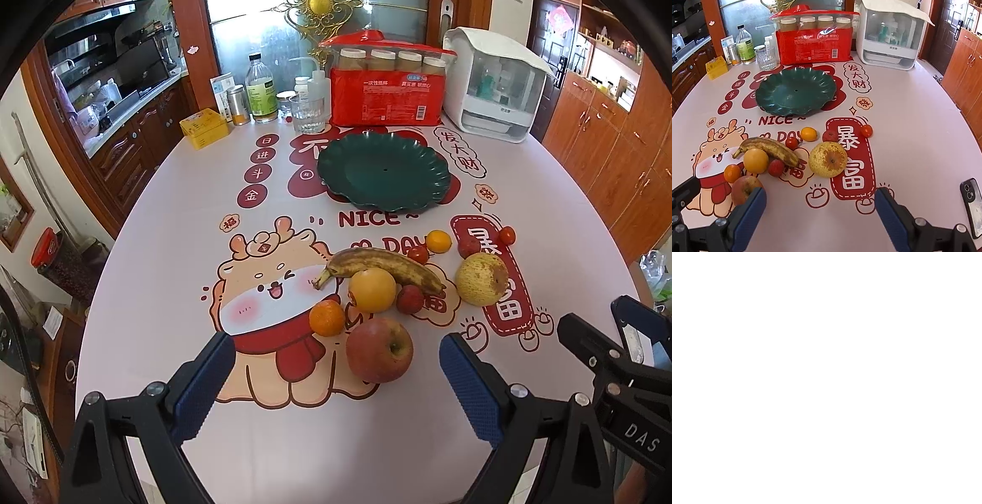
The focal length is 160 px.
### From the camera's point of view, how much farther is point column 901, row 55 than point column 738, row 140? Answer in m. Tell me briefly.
Estimated 0.196 m.

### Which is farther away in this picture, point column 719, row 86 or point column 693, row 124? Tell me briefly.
Point column 719, row 86 is farther.

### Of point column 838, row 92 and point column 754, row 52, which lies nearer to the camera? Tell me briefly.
Pretty sure it's point column 838, row 92.

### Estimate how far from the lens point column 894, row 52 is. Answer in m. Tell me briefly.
It's about 0.548 m away.

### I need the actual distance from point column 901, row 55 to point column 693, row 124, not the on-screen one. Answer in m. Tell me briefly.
The distance is about 0.804 m.

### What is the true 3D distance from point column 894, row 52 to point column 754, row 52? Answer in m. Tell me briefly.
I get 0.611 m.

